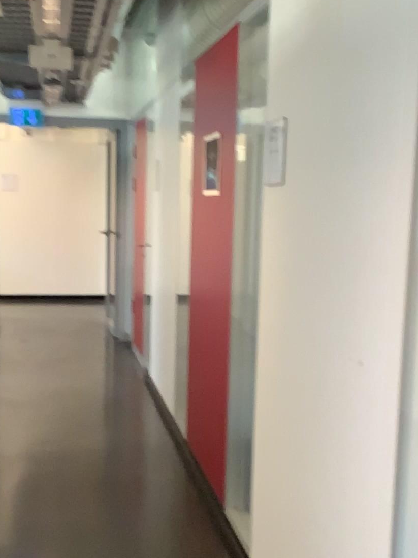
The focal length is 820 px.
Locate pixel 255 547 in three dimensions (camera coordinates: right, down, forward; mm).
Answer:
(176, 1000, 3001)

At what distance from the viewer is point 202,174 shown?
413 centimetres

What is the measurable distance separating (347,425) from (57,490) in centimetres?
224

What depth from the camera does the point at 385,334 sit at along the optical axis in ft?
6.05

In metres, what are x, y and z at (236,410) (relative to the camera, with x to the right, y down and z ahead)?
(0.11, 0.53, 3.24)

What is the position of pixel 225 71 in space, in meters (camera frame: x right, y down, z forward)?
(0.07, -0.94, 3.76)

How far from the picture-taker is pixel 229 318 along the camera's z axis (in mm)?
3473

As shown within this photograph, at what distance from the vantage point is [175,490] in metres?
3.98

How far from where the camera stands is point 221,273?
12.2 feet

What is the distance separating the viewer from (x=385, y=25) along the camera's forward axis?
1873 millimetres

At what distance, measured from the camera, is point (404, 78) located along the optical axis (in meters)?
1.77

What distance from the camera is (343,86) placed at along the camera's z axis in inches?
84.7

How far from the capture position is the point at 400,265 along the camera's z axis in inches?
69.9
